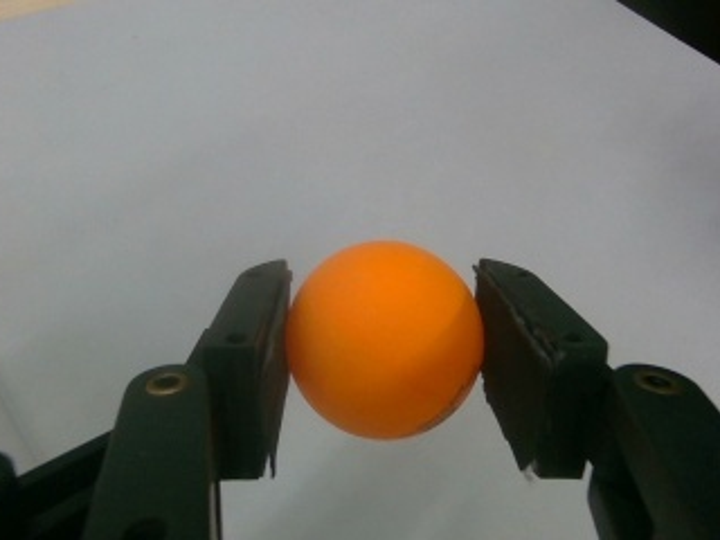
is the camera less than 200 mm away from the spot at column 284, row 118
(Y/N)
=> N
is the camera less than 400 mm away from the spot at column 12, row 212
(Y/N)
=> Y
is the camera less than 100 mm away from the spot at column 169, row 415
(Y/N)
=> Y
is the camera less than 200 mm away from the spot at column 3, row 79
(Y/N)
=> N
